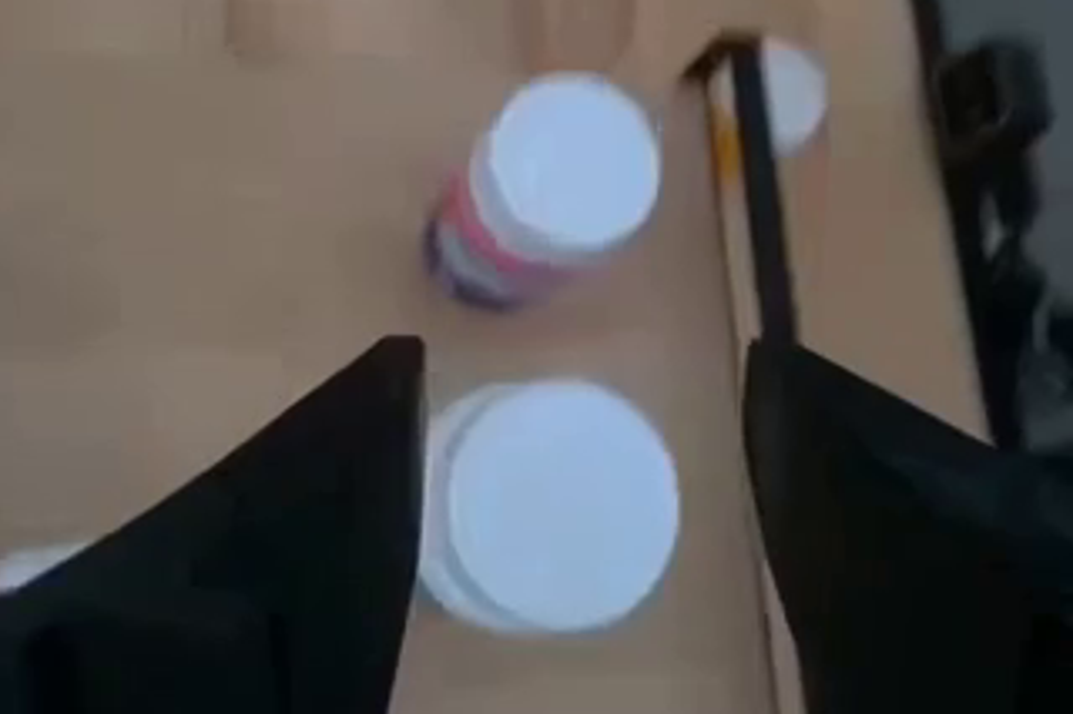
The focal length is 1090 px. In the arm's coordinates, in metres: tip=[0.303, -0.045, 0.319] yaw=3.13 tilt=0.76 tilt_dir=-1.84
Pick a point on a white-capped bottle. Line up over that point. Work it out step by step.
White-capped bottle: pixel (558, 501)
Going straight down, the gripper lands at: (443, 502)
Gap right in the picture ≈ 0.021 m
Gap up in the picture ≈ 0.001 m
Picture right, in the arm's axes = (cos(yaw), sin(yaw)) = (cos(3.13), sin(3.13)) = (-1.000, 0.012)
Picture up, in the arm's axes = (-sin(yaw), cos(yaw)) = (-0.012, -1.000)
Move = gap right × picture right + gap up × picture up = 0.021 × (-1.000, 0.012) + 0.001 × (-0.012, -1.000) = (-0.021, -0.001) m
Goal = tip + move = (0.303, -0.045) + (-0.021, -0.001) = (0.282, -0.046) m
Distance to move = √((-0.021)² + (-0.001)²) = 0.021 m
Lined up to begin with (within 0.02 m)? 0.021 ≥ 0.02, so no
